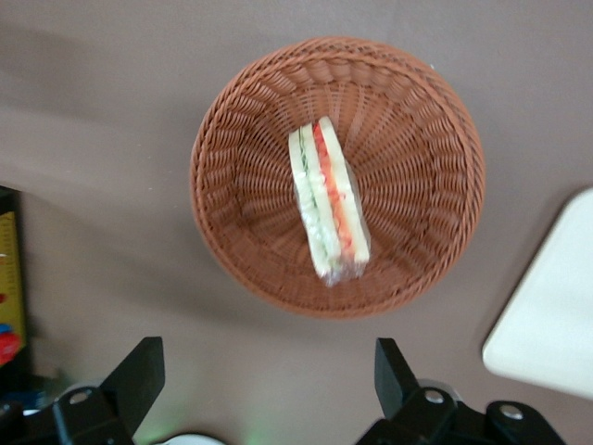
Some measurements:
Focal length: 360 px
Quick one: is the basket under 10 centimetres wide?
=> No
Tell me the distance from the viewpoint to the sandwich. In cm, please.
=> 31.6 centimetres
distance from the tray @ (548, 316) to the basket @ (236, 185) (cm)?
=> 41.8 centimetres
